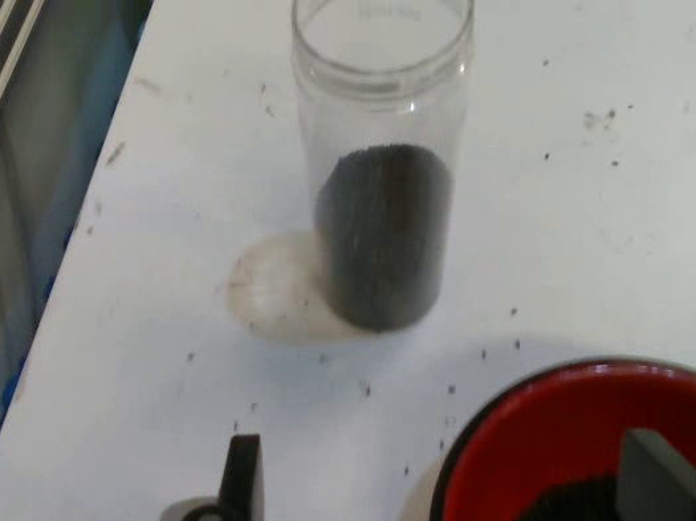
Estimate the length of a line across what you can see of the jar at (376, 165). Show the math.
Physical size ~ 5.7 cm
Edge pixels: (308, 165), (454, 165)
Size in pixels = 454 - 308 = 146 px
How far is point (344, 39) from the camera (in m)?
0.272
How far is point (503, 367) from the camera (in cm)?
40.0
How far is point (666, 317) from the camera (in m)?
0.402
